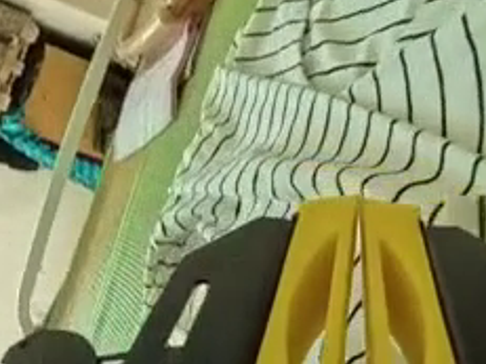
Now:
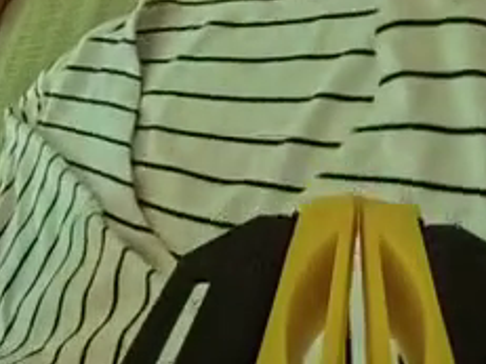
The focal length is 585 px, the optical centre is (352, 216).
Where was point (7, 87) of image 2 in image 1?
[216, 49]
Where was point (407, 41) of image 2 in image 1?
out of view
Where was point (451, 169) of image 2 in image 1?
out of view
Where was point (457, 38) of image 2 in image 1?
out of view
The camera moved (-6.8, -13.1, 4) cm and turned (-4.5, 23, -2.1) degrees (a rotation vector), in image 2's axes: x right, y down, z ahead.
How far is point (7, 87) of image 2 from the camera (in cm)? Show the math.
Same point in image 1: (216, 49)
Lens distortion: too large to triangulate
Estimated depth ~ 49.1 cm
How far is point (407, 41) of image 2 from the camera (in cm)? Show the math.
Same point in image 1: out of view, so can't triangulate
Estimated depth ~ 24.5 cm
